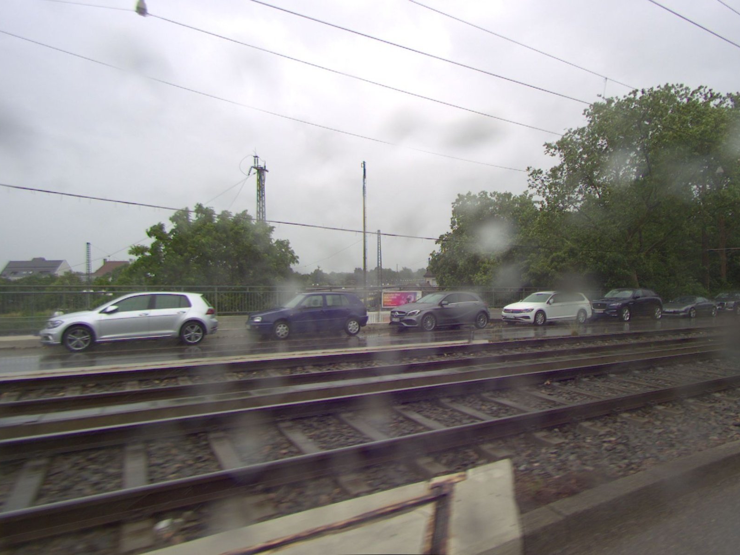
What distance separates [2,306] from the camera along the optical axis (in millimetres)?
8789

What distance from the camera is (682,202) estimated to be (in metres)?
29.8

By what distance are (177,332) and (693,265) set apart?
43530 mm

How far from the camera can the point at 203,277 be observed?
2363 centimetres

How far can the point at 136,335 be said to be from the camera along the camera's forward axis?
12.5 metres

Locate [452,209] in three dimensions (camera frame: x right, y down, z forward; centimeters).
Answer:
(1249, -980, 6803)

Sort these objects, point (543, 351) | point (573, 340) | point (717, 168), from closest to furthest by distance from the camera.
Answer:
point (543, 351)
point (573, 340)
point (717, 168)

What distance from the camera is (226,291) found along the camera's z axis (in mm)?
23936

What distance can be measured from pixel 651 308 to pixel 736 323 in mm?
8337

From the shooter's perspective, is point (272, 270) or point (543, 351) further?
point (272, 270)

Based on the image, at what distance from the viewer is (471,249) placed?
5998 centimetres

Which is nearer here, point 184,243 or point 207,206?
point 184,243

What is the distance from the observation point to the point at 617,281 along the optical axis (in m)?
34.9

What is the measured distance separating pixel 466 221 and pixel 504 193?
6.48m

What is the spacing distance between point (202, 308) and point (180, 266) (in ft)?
35.7

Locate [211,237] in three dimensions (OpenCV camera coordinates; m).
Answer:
(-7.89, -1.90, 23.31)

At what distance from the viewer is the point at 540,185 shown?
37.6 meters

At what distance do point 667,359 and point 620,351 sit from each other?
77 centimetres

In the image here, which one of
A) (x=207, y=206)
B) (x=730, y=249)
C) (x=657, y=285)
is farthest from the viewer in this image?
(x=730, y=249)

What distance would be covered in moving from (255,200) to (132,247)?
13332mm

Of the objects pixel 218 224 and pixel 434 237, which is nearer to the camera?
pixel 218 224

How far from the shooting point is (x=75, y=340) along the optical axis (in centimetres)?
1188

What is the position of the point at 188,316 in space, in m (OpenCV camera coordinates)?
(-5.10, 1.06, 13.19)
